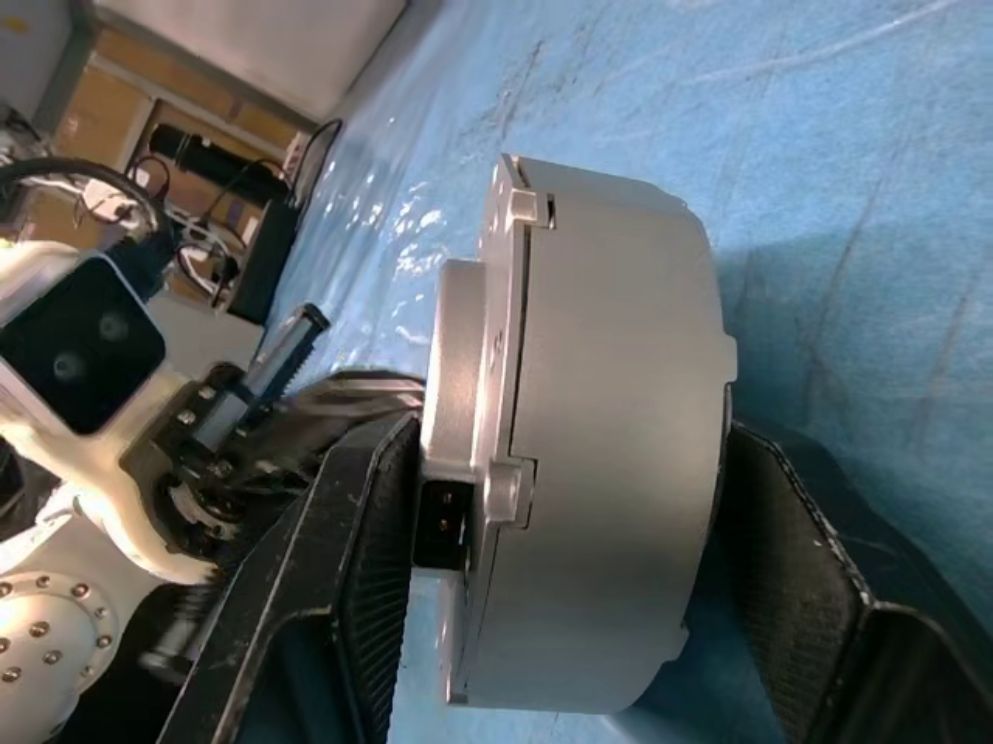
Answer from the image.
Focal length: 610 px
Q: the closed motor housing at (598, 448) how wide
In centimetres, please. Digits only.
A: 4.1
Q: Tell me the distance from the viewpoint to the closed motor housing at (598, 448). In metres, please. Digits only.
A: 0.075
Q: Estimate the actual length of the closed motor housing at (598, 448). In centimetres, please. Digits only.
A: 8.6
